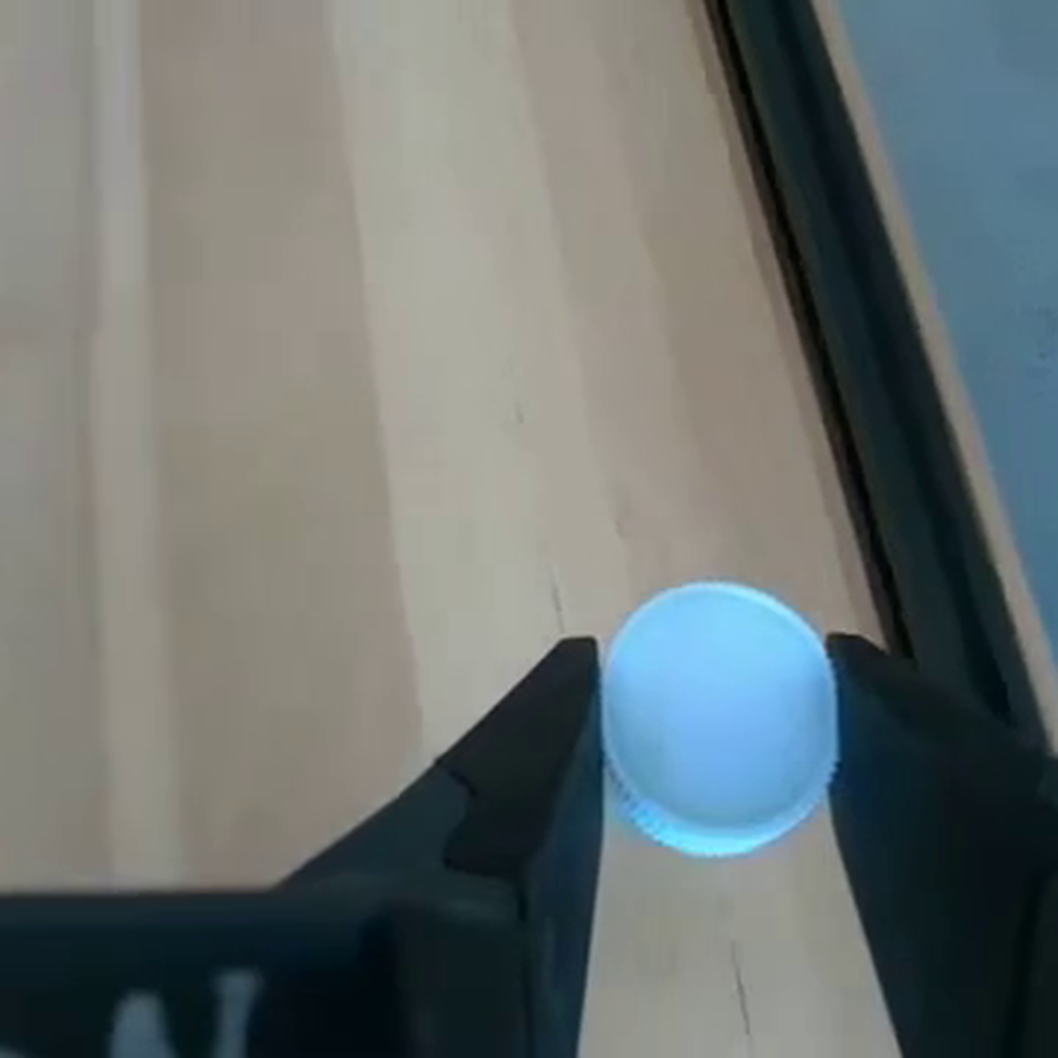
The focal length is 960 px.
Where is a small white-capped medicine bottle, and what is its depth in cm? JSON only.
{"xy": [718, 715], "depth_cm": 9.7}
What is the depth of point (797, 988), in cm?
18.3
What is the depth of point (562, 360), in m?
0.221
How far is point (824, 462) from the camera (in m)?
0.219
